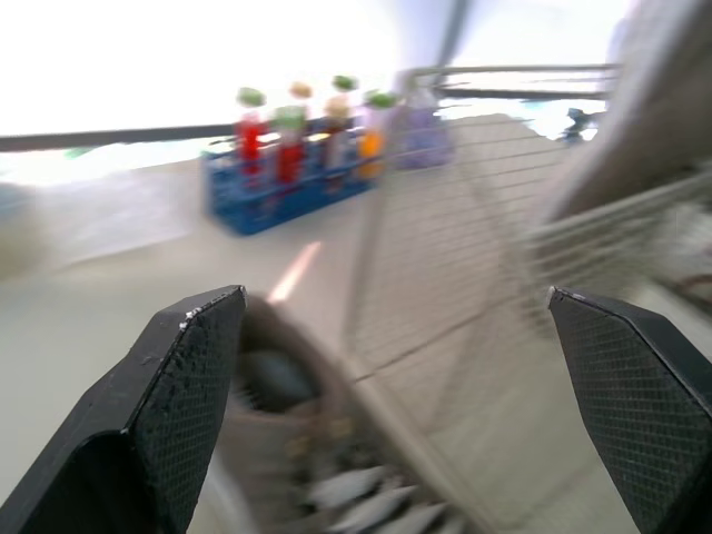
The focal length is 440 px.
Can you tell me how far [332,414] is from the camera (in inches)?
8.89

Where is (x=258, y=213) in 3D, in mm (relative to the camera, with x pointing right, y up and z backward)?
(-106, 57, -482)

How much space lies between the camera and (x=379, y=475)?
21.6 cm

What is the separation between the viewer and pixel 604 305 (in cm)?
8.2

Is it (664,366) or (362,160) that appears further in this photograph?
(362,160)

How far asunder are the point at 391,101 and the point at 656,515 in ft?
1.771

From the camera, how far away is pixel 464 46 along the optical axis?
1.033 meters

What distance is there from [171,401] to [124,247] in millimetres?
414

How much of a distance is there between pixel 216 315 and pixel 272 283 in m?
0.345

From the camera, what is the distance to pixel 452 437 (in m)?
0.315

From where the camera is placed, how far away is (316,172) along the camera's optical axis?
518 mm

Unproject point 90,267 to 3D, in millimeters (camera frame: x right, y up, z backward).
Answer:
(-245, -3, -404)

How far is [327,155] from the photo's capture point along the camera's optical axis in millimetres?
525

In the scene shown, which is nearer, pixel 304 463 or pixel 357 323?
pixel 304 463

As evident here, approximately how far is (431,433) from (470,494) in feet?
0.152

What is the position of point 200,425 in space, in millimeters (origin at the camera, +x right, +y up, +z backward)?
(-26, -28, -75)

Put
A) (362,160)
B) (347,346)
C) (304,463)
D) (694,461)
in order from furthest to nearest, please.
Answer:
(362,160), (347,346), (304,463), (694,461)

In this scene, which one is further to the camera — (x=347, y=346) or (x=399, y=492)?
(x=347, y=346)

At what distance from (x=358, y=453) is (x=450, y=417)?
0.128 metres

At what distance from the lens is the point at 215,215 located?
18.86 inches

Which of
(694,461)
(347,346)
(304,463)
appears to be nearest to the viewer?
(694,461)

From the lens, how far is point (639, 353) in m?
0.071
